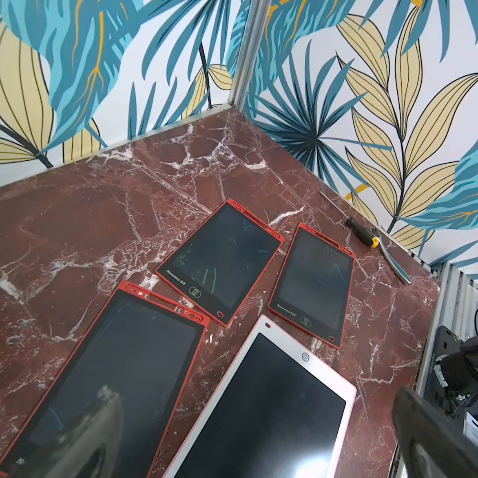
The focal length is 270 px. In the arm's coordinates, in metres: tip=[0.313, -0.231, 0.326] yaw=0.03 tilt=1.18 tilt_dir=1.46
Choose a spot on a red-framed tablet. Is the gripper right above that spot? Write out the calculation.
Red-framed tablet: pixel (120, 360)
Going straight down, the gripper lands at: (171, 458)
Gap right in the image: about -0.083 m
Gap up in the image: about 0.096 m
Image right, in the arm's axes = (cos(yaw), sin(yaw)) = (cos(0.03), sin(0.03)) = (1.000, 0.030)
Image up, in the arm's axes = (-sin(yaw), cos(yaw)) = (-0.030, 1.000)
Move = gap right * image right + gap up * image up = -0.083 * (1.000, 0.030) + 0.096 * (-0.030, 1.000) = (-0.086, 0.094) m
Goal = tip + move = (0.313, -0.231) + (-0.086, 0.094) = (0.227, -0.137) m
Length of the move = sqrt((-0.086)^2 + 0.094^2) = 0.127 m
Lined up (within 0.02 m)? 0.127 >= 0.02, so no
